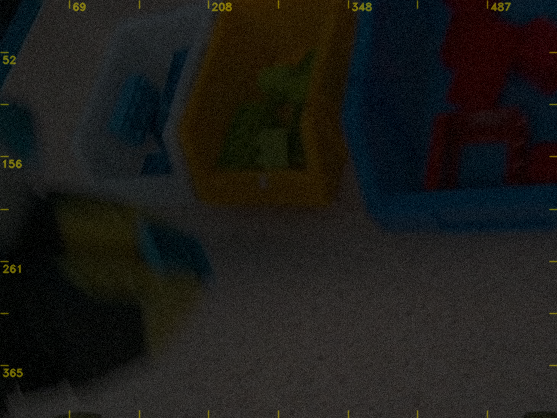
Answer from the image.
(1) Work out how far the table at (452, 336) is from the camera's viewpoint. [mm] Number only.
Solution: 381
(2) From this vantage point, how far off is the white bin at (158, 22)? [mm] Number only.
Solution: 568
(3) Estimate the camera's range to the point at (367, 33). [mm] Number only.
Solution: 380
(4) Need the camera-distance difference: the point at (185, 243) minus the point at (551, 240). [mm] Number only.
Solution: -83
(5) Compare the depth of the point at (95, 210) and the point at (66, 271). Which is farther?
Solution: point at (95, 210)
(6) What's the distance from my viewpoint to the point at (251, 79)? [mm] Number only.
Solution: 537
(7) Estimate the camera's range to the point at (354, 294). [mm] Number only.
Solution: 428
